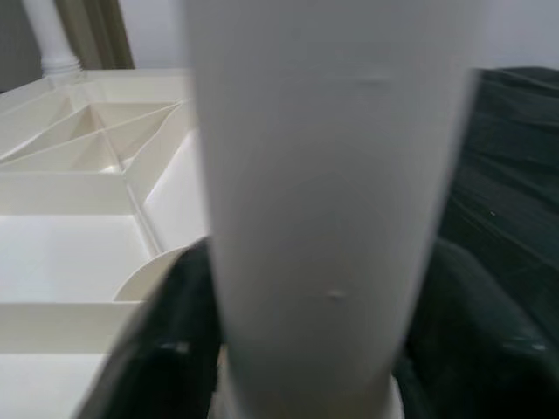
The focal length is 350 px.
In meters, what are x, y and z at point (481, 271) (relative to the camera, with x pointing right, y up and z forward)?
(0.036, -0.012, 0.063)

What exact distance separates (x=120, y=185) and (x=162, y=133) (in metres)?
0.095

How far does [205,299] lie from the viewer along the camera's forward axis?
60 mm

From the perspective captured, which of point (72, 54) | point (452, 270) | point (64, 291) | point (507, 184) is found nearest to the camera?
point (452, 270)

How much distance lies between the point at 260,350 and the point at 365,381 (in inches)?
0.77

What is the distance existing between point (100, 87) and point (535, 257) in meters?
0.455

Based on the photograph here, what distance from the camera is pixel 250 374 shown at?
2.55 inches

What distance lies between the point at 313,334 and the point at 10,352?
0.128m

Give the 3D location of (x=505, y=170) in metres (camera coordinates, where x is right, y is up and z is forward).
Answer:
(0.173, 0.026, 0.268)

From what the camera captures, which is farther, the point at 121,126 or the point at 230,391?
the point at 121,126

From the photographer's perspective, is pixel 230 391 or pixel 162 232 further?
pixel 162 232

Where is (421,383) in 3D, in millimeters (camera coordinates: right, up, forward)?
(24, -31, 60)

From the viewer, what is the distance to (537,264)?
173 millimetres

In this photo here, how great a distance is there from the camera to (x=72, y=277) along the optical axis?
0.188 meters

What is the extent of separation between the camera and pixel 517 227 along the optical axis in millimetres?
202

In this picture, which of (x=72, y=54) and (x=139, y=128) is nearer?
(x=139, y=128)

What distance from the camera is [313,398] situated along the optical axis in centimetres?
6.3

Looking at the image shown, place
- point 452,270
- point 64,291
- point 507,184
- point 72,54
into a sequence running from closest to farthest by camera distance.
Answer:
point 452,270
point 64,291
point 507,184
point 72,54

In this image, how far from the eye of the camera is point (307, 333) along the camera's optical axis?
0.057 metres

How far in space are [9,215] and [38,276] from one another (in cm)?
7.5

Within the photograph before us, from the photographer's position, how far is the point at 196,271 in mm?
65

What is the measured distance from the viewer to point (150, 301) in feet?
0.199

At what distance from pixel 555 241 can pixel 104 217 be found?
26.7 centimetres
